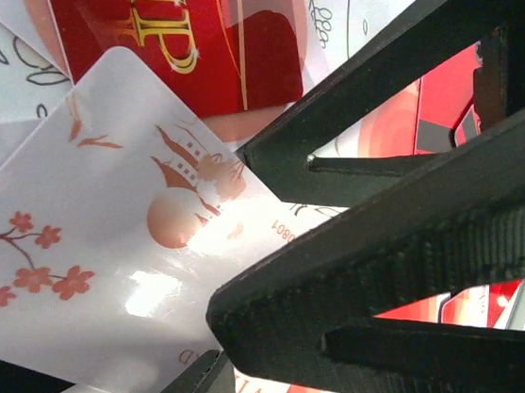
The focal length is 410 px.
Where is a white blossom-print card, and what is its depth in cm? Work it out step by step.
Position in the image: (67, 277)
Edge pixels: (12, 362), (217, 139)
Apparent size = √((217 − 12)² + (362 − 139)²) = 303 px
Actual size ≈ 5.6 cm
Depth = focal length × actual size ÷ apparent size = 410 × 5.6 ÷ 303 = 7.6 cm
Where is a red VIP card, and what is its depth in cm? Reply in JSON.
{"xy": [217, 44], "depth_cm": 8.6}
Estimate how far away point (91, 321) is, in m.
0.077
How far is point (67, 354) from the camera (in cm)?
7.4
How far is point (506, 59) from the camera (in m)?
0.083
